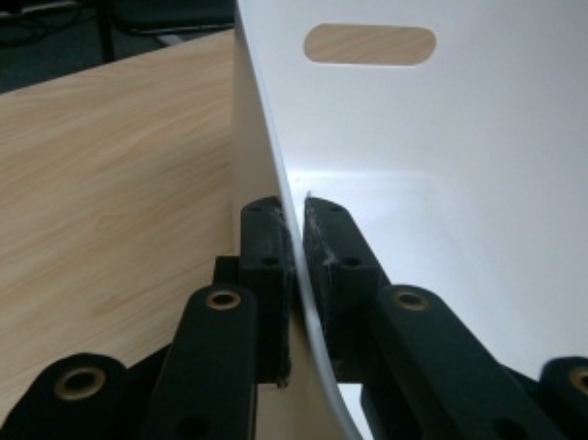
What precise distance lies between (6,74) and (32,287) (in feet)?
5.24

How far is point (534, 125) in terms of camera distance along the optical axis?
25.9 centimetres

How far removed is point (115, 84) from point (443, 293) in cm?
33.1

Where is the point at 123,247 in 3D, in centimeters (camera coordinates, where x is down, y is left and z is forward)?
(1.7, 10.7, 25.5)

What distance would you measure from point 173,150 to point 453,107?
0.674 ft

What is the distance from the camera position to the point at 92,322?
0.22 metres

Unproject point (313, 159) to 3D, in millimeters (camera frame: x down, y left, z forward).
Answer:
(-43, -13, 306)

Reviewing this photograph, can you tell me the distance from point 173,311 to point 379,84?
0.19 meters

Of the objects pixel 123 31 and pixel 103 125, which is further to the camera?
pixel 123 31

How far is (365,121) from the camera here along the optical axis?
11.63 inches

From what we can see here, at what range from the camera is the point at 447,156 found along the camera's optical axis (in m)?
0.31

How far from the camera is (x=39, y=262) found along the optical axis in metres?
0.24

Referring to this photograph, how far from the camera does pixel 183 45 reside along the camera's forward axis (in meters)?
0.45

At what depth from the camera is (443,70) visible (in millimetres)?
284

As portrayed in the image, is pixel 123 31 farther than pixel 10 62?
No

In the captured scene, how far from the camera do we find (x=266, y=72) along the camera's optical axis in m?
0.27
